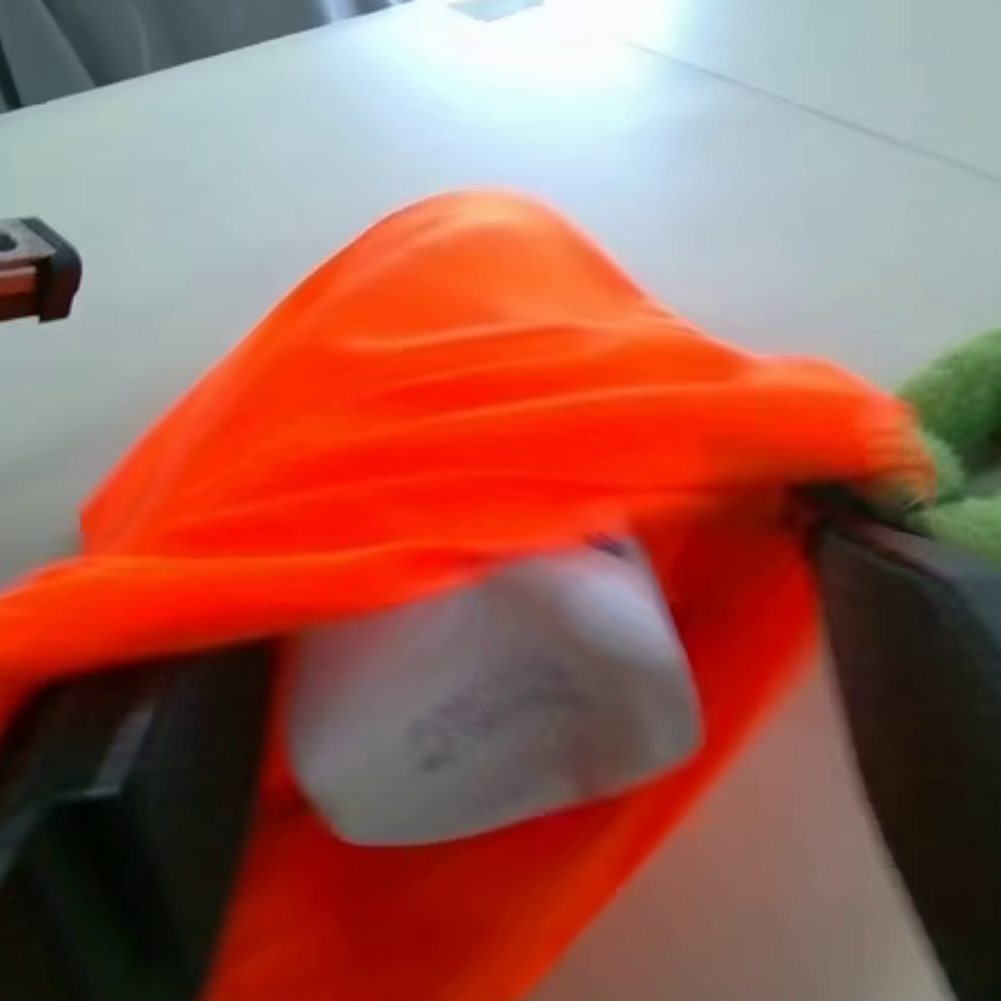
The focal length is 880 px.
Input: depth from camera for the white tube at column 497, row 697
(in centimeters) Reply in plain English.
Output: The distance from the camera to the white tube at column 497, row 697 is 8.1 centimeters.
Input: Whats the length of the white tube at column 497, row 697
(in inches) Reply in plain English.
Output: The maximum extent of the white tube at column 497, row 697 is roughly 1.6 inches.
